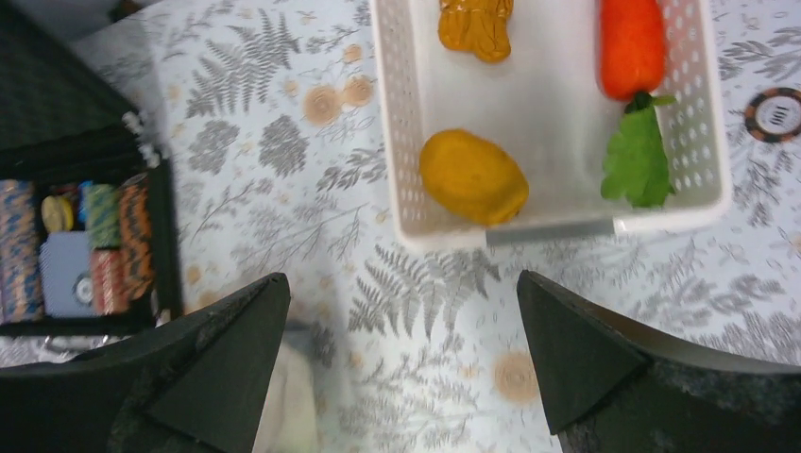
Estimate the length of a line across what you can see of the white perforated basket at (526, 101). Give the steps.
True size ≈ 20.8 cm
Opposite edges: (384, 126), (720, 99)
Size in the image = √((720 − 384)² + (126 − 99)²) = 337 px
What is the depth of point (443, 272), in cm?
37.2
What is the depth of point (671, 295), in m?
0.317
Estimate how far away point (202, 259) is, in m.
0.453
